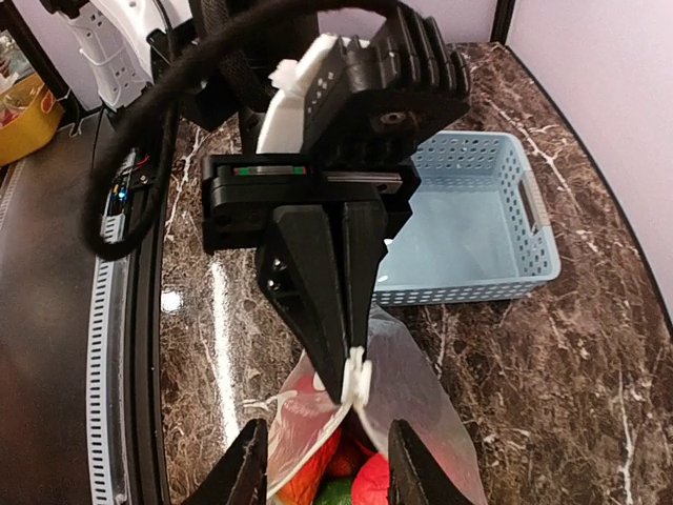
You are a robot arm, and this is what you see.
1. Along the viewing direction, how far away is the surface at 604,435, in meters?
I'd estimate 0.310 m.
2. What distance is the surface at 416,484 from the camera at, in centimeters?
Estimated at 6.2 cm.
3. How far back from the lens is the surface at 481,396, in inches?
I'd say 14.1 in.
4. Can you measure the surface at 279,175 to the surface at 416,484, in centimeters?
They're about 11.6 cm apart.
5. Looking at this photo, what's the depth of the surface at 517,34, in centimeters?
It's 61.7 cm away.
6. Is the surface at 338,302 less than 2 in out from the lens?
No
